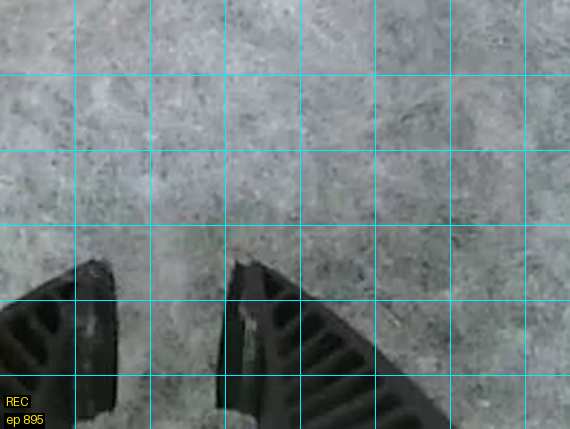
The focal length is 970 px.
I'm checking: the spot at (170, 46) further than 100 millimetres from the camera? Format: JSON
{"estimate": true}
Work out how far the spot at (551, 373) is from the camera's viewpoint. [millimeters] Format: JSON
{"estimate_mm": 168}
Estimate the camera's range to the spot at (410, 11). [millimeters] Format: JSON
{"estimate_mm": 170}
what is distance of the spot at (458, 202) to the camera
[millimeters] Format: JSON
{"estimate_mm": 167}
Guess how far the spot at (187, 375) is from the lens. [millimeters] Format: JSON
{"estimate_mm": 149}
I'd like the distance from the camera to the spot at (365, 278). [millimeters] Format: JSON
{"estimate_mm": 160}
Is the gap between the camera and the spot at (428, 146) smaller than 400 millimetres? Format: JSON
{"estimate": true}
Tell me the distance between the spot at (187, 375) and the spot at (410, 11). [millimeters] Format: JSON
{"estimate_mm": 73}
